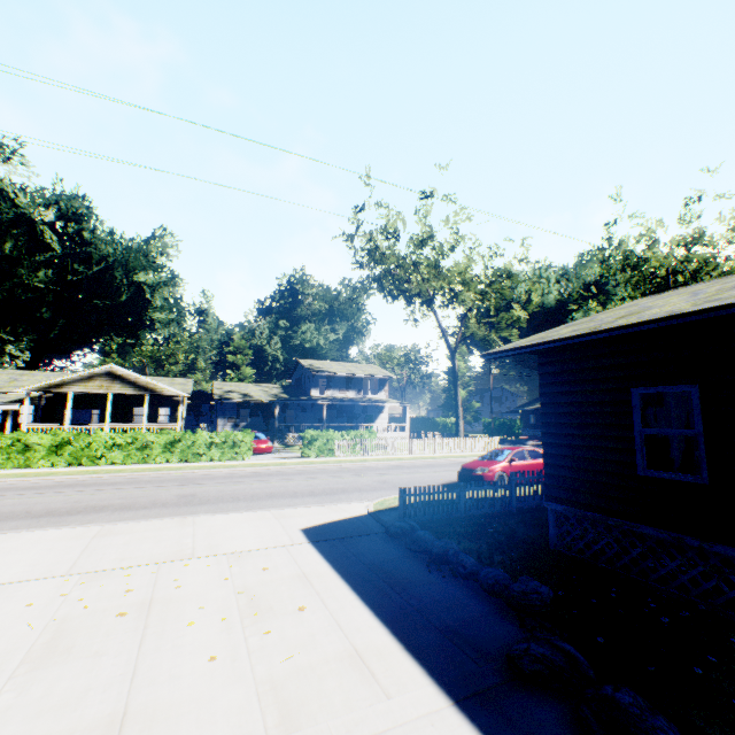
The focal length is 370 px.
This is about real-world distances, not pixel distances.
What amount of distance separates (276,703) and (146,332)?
76404 mm

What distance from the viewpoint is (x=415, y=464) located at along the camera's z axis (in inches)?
904

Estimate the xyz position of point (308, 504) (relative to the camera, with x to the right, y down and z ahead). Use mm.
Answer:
(-1964, 4557, 12203)

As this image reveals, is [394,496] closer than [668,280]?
Yes

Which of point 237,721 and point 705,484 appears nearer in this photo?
point 237,721

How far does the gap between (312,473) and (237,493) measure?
5.43m

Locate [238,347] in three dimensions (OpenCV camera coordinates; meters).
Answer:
(-19.57, -3.04, 55.66)

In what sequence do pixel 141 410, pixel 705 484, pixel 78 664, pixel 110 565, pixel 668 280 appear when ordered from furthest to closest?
pixel 141 410, pixel 668 280, pixel 110 565, pixel 705 484, pixel 78 664

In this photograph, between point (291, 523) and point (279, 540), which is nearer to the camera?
point (279, 540)

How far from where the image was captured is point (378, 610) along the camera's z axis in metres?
5.67

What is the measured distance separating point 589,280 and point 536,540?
252ft

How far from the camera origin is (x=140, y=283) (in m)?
54.8

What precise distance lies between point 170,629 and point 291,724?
251cm

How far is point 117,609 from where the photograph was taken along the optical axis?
5.61 metres

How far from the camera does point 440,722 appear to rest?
3602 mm

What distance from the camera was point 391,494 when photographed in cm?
1405

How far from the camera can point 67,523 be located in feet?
32.2

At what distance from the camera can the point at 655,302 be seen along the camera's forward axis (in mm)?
8477

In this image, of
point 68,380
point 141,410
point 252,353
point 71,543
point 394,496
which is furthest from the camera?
point 252,353

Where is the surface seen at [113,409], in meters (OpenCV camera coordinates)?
(-22.34, 3.68, 32.28)

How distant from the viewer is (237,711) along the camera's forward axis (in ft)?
12.2

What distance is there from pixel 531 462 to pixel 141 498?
15.1 meters

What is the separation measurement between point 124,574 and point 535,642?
6958 millimetres
